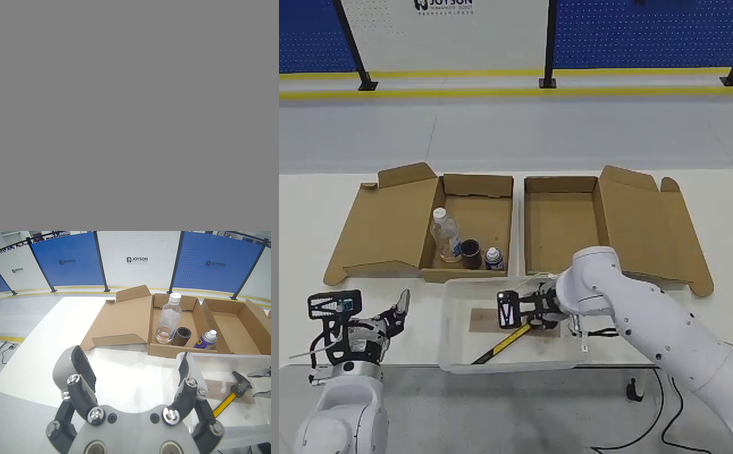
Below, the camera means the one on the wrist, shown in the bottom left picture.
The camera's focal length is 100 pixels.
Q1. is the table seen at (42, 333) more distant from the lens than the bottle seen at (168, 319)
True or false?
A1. true

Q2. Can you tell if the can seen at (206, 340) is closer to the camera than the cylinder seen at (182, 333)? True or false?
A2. true

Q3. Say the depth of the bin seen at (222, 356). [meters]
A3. 0.257

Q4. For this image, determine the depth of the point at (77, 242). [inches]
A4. 69.2

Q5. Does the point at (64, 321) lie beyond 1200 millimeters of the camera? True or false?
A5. false

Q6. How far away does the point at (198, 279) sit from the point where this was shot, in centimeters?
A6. 200.1

